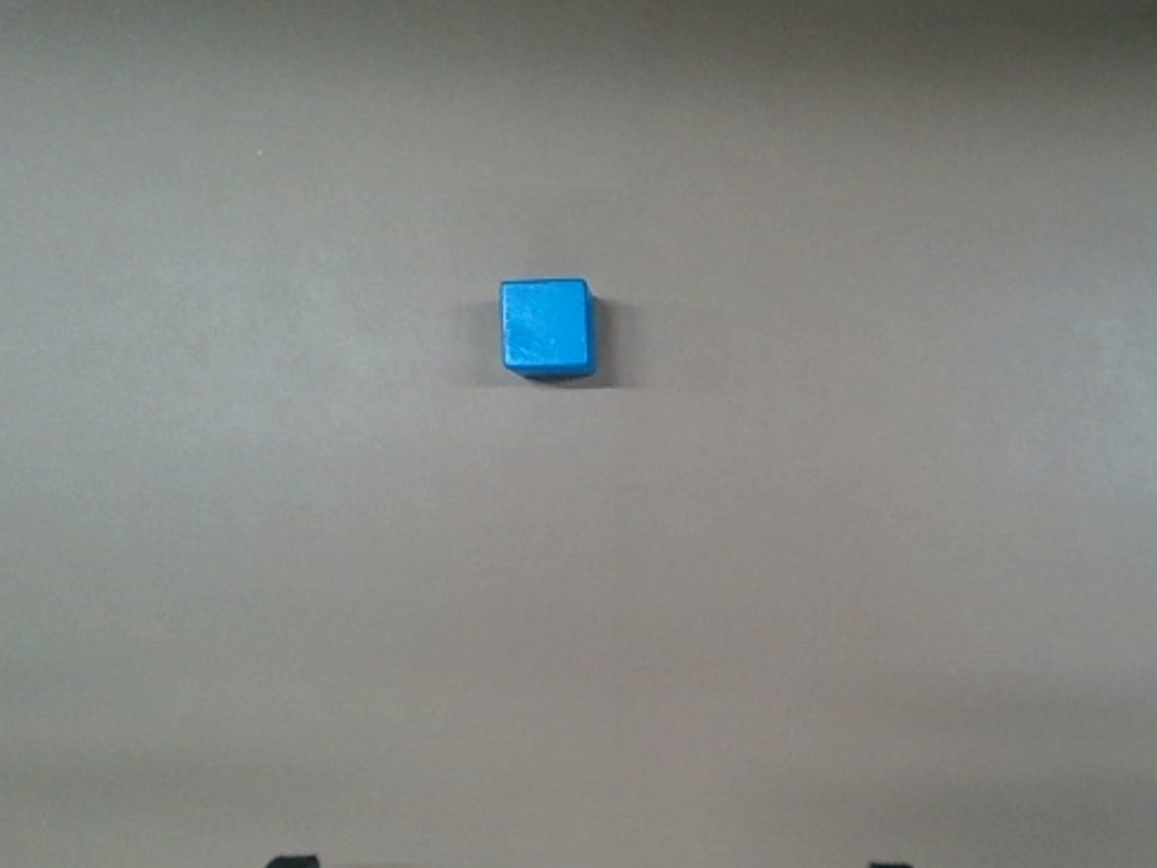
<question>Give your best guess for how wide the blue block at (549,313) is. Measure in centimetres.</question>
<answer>~4.9 cm</answer>
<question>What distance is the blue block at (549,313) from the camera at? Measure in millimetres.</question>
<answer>~516 mm</answer>
